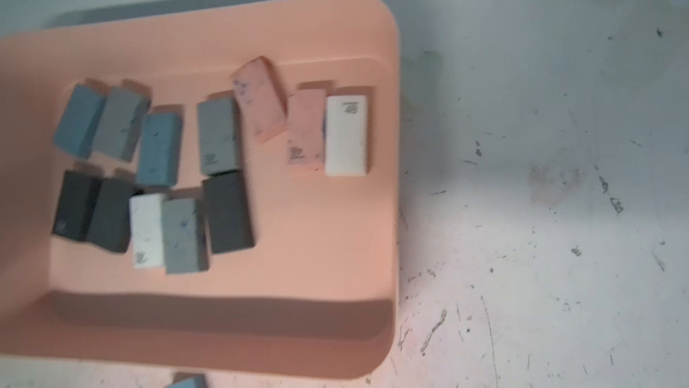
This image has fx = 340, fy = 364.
Prompt: With the gripper camera view in mind, would the dark grey rectangular rubber eraser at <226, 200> be wider than 1 cm?
Response: Yes.

Prompt: left or right: which way must the dark grey rectangular rubber eraser shift to be centred horizontally in the frame?
Response: right

Prompt: Relative to the shallow salmon-pink plastic storage box at <290, 307>, how far left/right, up/down and forward/back is the dark grey rectangular rubber eraser at <226, 200>, using the camera's directions? Give it in centimeters.
Response: 4.0 to the left, 6.4 up, 0.3 back

